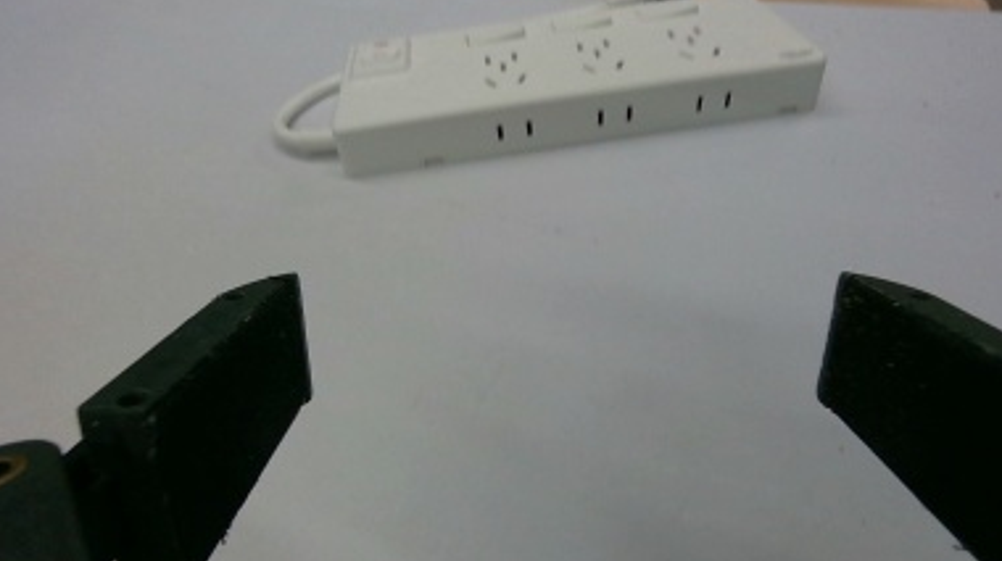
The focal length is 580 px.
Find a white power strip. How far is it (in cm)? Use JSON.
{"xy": [618, 69], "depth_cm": 25.2}
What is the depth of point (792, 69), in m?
0.244
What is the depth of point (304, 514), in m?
0.144
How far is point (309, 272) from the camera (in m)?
0.211
